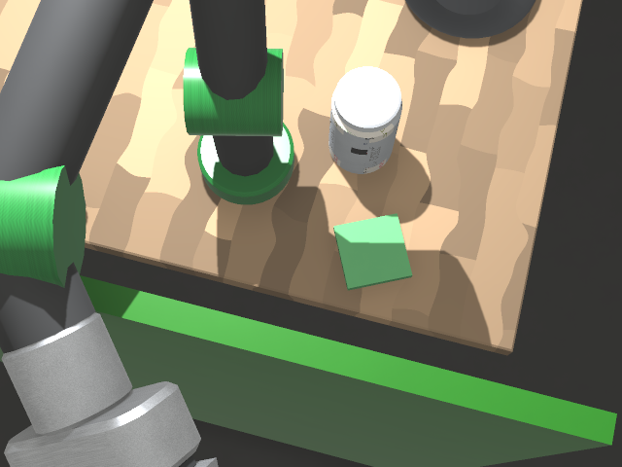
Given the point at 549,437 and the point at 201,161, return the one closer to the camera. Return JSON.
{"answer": "point at 549,437"}

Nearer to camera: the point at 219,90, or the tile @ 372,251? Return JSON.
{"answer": "point at 219,90"}

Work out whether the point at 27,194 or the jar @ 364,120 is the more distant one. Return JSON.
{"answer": "jar @ 364,120"}

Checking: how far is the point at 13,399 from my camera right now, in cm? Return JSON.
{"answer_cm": 166.1}

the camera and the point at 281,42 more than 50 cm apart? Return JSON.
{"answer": true}

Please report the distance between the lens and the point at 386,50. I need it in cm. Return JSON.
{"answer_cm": 102.6}

